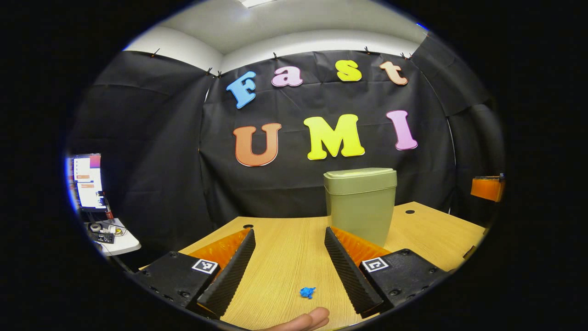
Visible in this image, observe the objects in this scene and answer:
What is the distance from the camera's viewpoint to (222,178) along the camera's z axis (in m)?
0.821

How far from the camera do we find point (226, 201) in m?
0.843

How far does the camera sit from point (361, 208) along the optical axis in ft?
1.059

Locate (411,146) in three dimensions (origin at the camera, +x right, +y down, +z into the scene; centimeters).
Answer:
(73.1, -15.8, 66.5)

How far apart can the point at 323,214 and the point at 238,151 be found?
0.651 meters

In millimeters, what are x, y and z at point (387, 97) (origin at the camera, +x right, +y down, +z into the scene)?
(633, -541, 715)

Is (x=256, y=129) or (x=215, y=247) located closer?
(x=215, y=247)

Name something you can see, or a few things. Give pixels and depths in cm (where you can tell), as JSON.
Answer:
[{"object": "small white side table", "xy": [125, 245]}, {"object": "monitor", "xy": [87, 181]}, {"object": "wooden desk", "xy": [427, 234]}, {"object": "small blue crumpled paper", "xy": [308, 292]}, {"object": "olive-green bin", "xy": [360, 204], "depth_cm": 32.2}]

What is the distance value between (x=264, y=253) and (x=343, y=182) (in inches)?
14.21

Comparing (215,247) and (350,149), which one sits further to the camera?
(350,149)

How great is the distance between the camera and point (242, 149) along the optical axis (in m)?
0.840

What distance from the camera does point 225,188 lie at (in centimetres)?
83.5

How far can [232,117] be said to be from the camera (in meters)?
0.847

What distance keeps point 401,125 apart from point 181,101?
1410 mm

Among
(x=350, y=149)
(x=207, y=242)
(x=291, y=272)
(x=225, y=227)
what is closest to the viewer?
(x=291, y=272)

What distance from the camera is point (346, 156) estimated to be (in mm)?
795

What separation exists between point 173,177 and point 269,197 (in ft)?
1.914

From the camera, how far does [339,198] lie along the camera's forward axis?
0.335 metres
